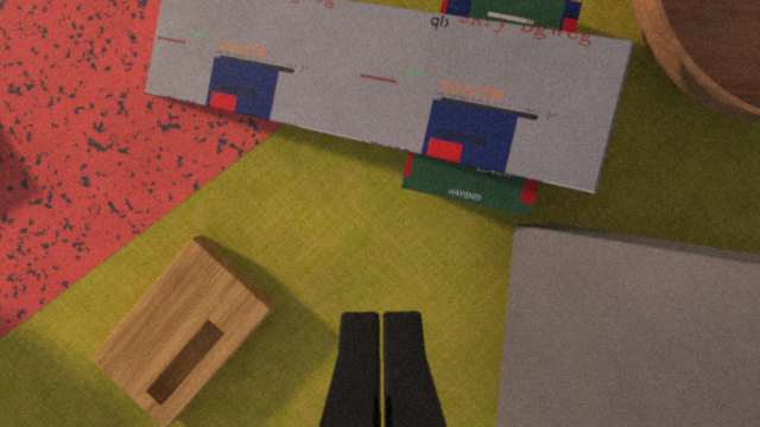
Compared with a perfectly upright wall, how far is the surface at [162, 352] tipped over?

90°

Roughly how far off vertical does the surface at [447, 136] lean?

75°

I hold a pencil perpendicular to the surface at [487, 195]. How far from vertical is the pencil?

0°

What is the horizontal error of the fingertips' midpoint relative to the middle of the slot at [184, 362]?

129mm

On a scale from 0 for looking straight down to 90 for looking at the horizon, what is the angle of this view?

9°

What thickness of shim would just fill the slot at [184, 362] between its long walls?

11mm

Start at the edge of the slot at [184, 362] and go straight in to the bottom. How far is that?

12mm

